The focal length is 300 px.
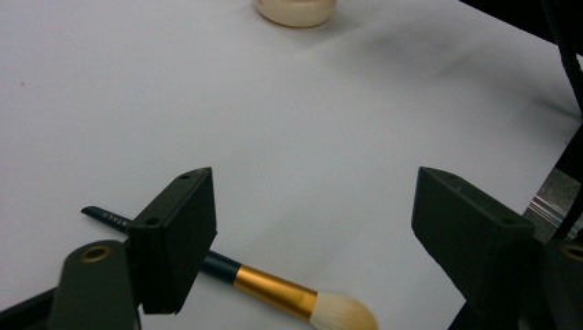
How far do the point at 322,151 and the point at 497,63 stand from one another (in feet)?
0.943

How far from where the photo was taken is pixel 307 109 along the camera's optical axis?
0.267 meters

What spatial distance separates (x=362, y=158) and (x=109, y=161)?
0.613 feet

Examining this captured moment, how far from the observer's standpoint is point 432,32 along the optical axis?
39.3 centimetres

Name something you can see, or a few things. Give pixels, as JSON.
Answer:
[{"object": "cup", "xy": [296, 11]}]

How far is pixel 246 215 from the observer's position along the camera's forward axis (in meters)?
0.196

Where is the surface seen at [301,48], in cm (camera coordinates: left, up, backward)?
(-1.3, 12.7, -32.6)

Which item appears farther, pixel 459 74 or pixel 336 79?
pixel 459 74

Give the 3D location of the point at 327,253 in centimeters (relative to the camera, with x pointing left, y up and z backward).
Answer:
(-2.4, -5.6, -18.8)

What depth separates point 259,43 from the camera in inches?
12.59

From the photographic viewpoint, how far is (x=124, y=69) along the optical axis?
264 mm

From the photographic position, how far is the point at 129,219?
0.180m

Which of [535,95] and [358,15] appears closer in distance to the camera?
[535,95]

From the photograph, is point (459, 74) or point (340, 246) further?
point (459, 74)

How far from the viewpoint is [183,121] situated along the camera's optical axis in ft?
0.776

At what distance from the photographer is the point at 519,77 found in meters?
0.353

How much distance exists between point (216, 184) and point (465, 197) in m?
0.161

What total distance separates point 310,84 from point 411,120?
0.336 ft
